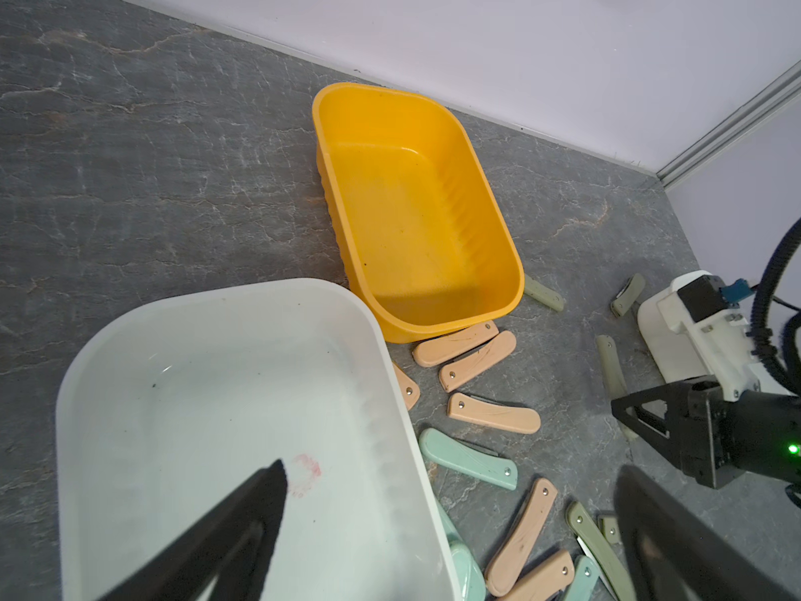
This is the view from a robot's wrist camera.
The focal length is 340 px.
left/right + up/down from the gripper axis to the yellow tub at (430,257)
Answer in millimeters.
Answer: Move the gripper 9 millimeters left and 42 millimeters down.
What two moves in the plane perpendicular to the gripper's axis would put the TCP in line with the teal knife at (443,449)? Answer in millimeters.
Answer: To line the gripper up with the teal knife at (443,449) in its own frame, it should move 3 millimeters right and 150 millimeters down.
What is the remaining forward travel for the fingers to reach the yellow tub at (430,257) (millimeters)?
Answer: It's 282 millimeters.
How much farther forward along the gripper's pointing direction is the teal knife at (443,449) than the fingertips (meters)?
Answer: 0.138 meters in the pointing direction.
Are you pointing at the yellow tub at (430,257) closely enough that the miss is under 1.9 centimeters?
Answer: Nope
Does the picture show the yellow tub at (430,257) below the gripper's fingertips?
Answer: Nope.
